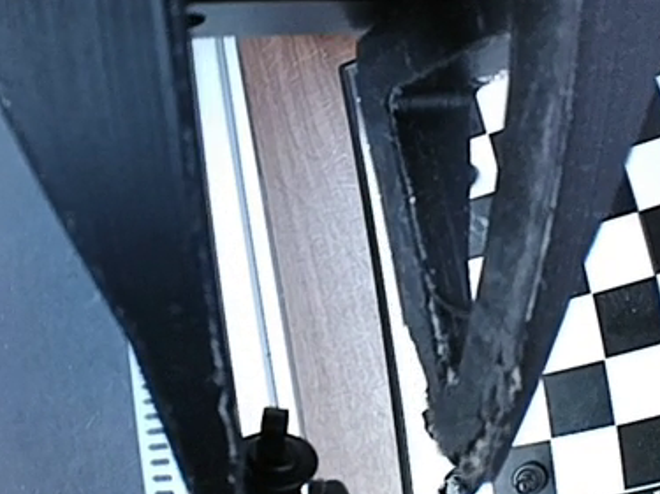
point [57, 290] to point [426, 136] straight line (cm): 44
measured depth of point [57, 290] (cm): 46
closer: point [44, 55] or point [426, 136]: point [44, 55]
